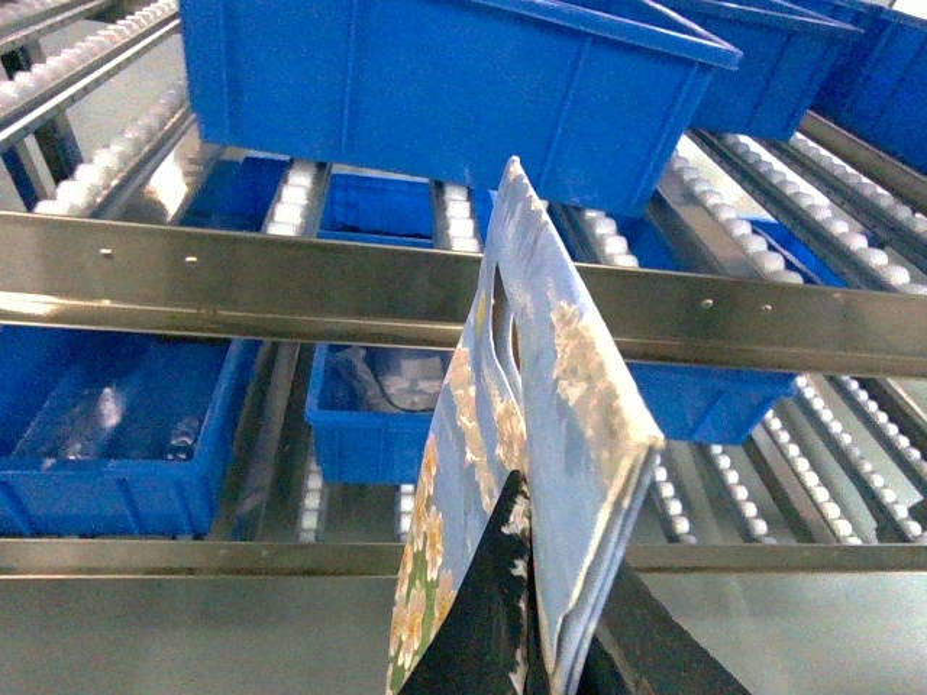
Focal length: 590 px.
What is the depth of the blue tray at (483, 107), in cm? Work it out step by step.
Physical span ≈ 44.0 cm
Opposite edges: (194, 107), (695, 107)
Span in the image = 695 - 194 = 501 px
Depth = focal length * physical span / span in the image = 590 * 44.0 / 501 = 51.8 cm
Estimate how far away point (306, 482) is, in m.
0.946
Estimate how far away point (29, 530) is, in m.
0.761
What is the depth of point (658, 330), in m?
0.514
